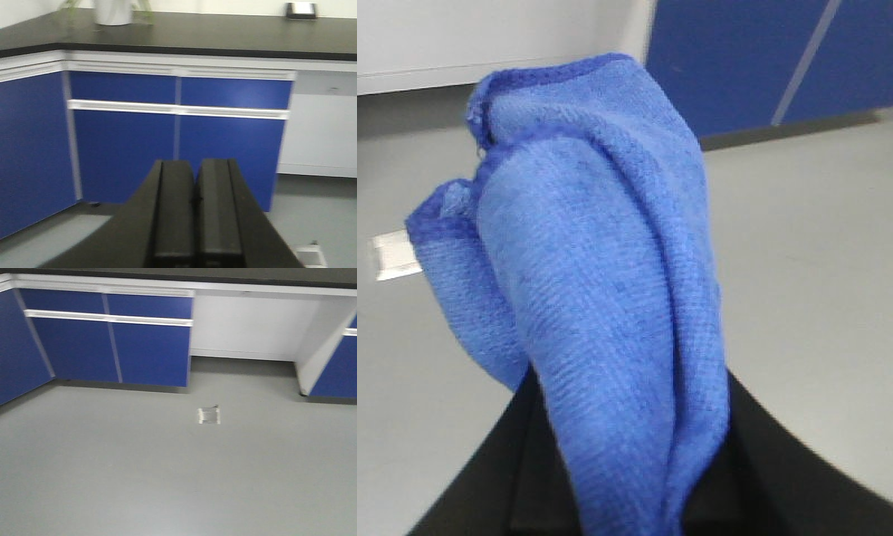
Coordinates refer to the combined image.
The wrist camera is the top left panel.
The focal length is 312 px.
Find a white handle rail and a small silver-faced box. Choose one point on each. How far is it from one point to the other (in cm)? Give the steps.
White handle rail: pixel (178, 109), depth ≈ 111.8 cm
Small silver-faced box: pixel (300, 9), depth ≈ 158.0 cm
Gap across the image ≈ 77.2 cm
Depth gap = 158.0 − 111.8 = 46.2 cm
Total distance = √(gap across the image² + depth gap²) = √(77.2² + 46.2²) = 90.0 cm
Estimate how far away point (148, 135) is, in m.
1.165
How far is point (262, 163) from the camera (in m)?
1.199
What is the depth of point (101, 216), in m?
1.355
